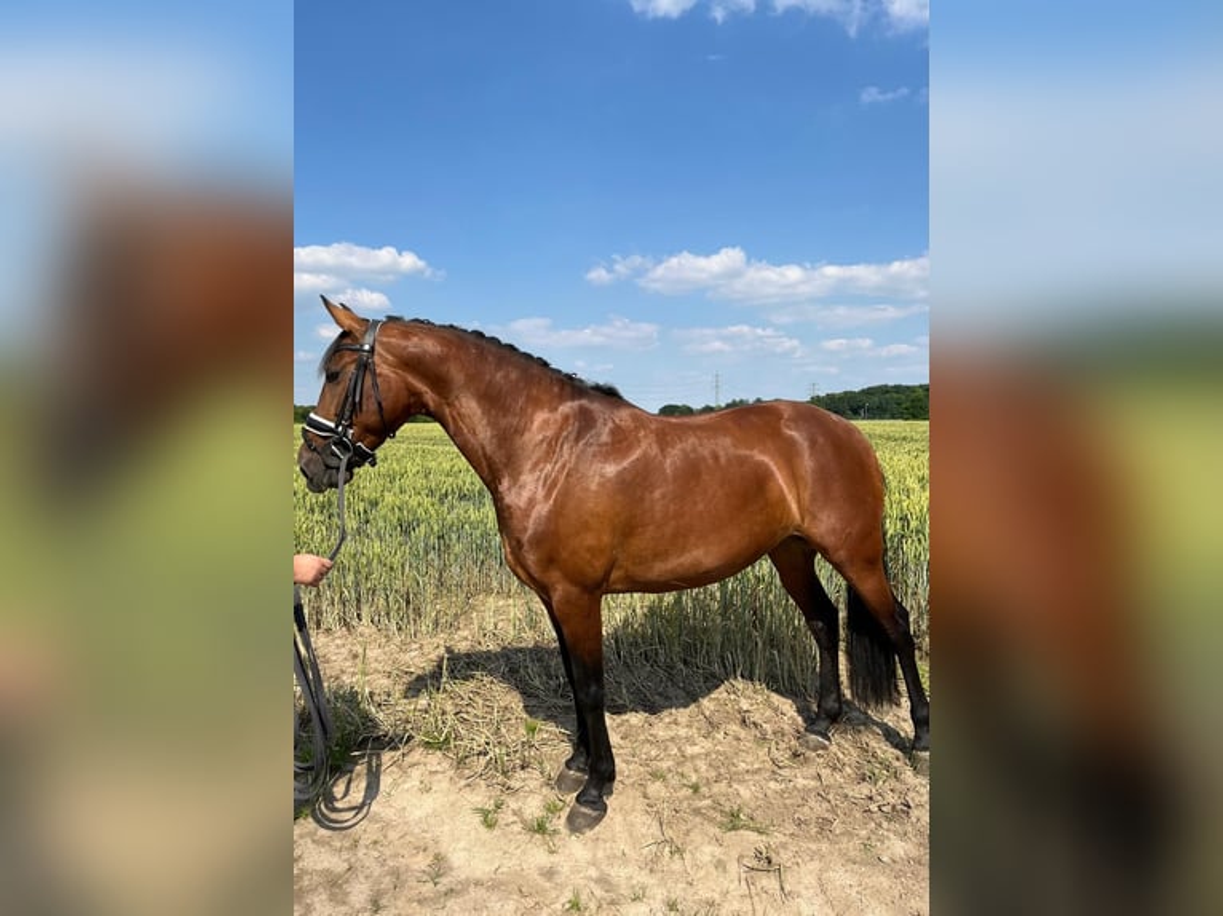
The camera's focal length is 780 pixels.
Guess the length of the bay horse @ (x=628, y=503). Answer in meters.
2.30
